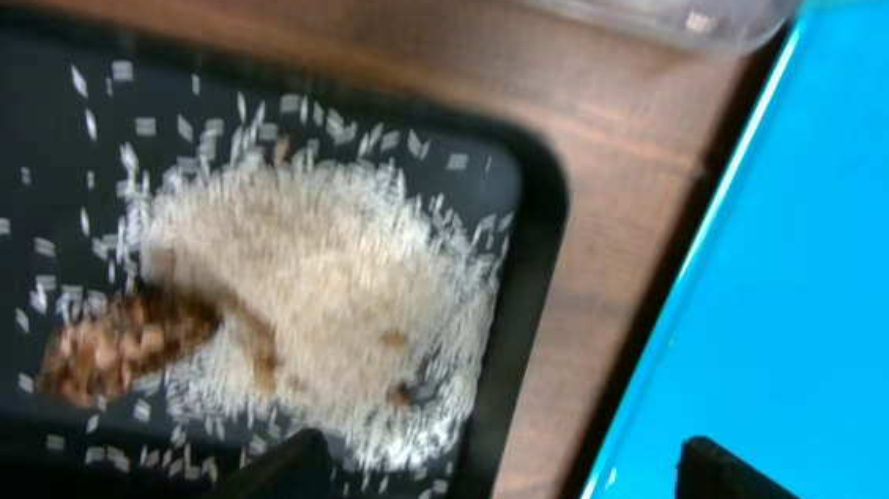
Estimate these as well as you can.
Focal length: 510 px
How far away is the black tray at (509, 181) from the hand's fingertips, in inches? Digits only.
=> 4.8
